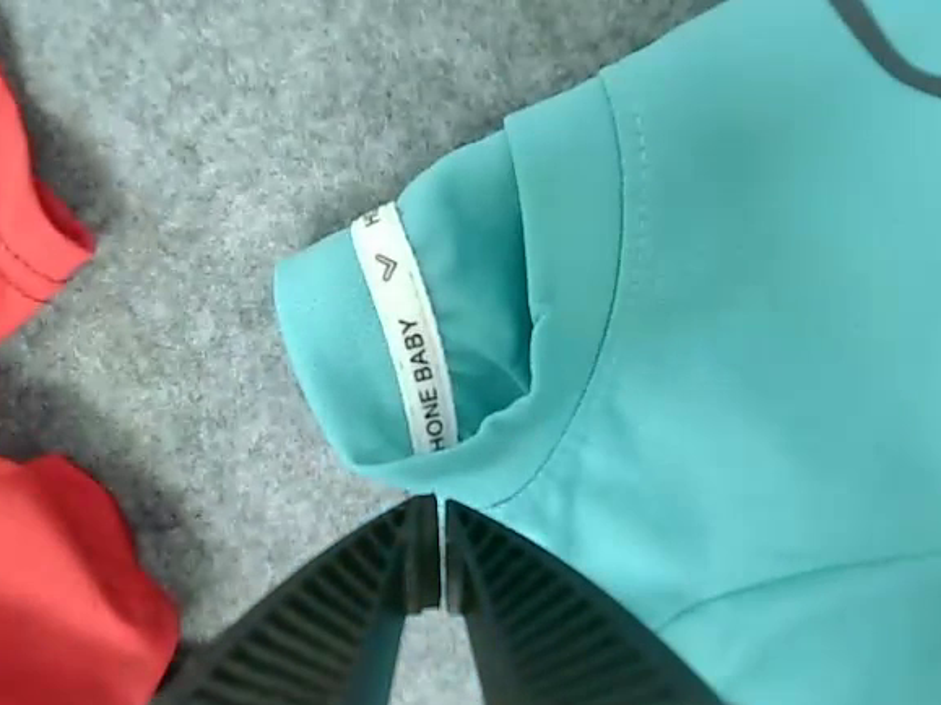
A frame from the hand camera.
Looking at the white label near (407, 335), how wide is it? Measure in cm.
Approx. 1.1 centimetres.
What size is the white label near (407, 335) along its longest edge? Measure in cm.
Approx. 5.1 centimetres.
The white label near (407, 335) is how far from the camera? Measure in cm.
Approx. 15.0 centimetres.
